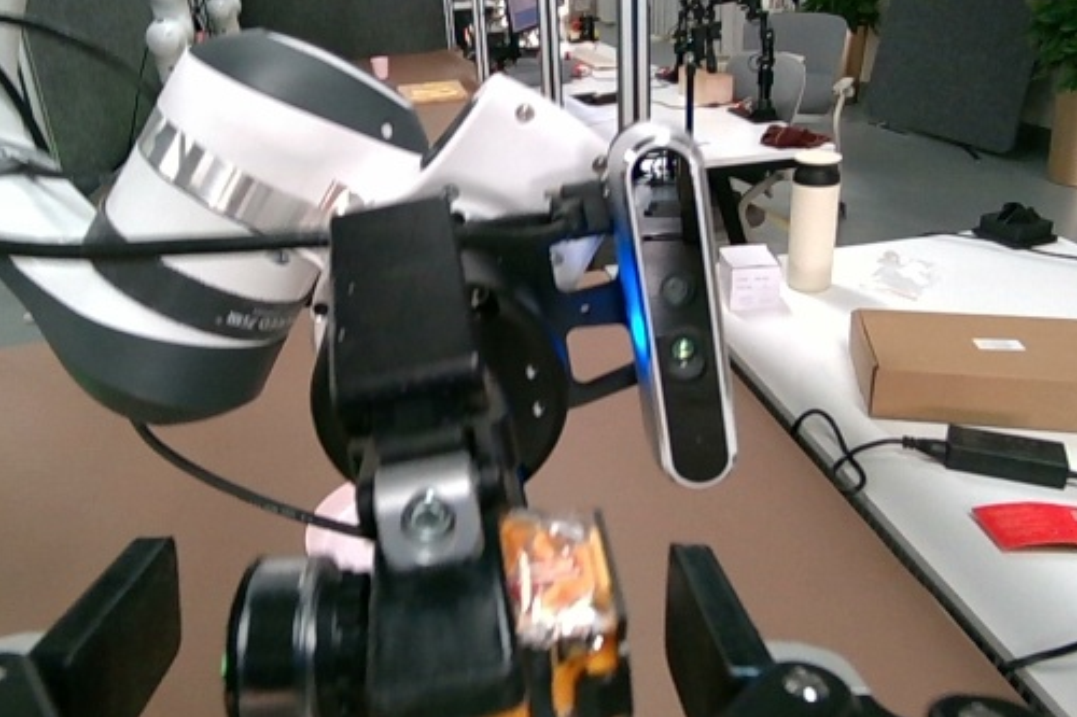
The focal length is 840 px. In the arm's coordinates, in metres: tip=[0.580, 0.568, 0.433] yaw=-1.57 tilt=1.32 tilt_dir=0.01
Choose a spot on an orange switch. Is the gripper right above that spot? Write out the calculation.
Orange switch: pixel (561, 595)
Spot straight below the gripper: (440, 628)
Error right in the image ≈ 0.026 m
Error up in the image ≈ 0.022 m
Image right, in the arm's axes = (cos(yaw), sin(yaw)) = (cos(-1.57), sin(-1.57)) = (0.001, -1.000)
Image up, in the arm's axes = (-sin(yaw), cos(yaw)) = (1.000, 0.001)
Move = error right × image right + error up × image up = 0.026 × (0.001, -1.000) + 0.022 × (1.000, 0.001) = (0.022, -0.026) m
Target = tip + move = (0.580, 0.568) + (0.022, -0.026) = (0.602, 0.542) m
Length of the move = √(0.022² + (-0.026)²) = 0.034 m
Lined up (within 0.02 m)? 0.034 ≥ 0.02, so no
